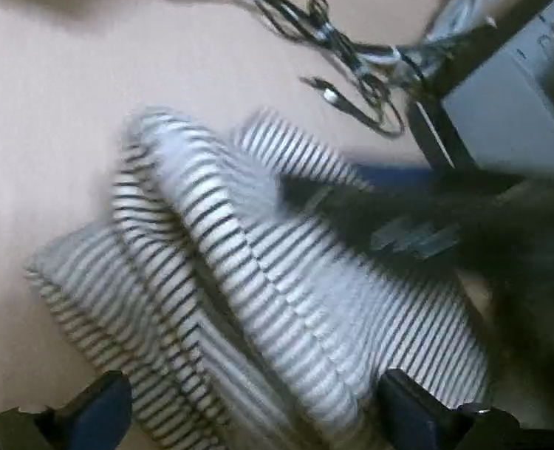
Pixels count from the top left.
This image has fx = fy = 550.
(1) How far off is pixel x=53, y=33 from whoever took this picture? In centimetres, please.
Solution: Roughly 26.2 cm
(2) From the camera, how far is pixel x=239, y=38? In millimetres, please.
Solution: Roughly 392 mm
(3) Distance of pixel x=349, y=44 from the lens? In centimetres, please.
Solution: Roughly 47.1 cm
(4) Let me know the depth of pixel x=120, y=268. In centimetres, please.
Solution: Roughly 15.8 cm
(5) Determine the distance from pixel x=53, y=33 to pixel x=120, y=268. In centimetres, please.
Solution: Roughly 16.9 cm
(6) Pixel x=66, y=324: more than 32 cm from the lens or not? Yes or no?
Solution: No
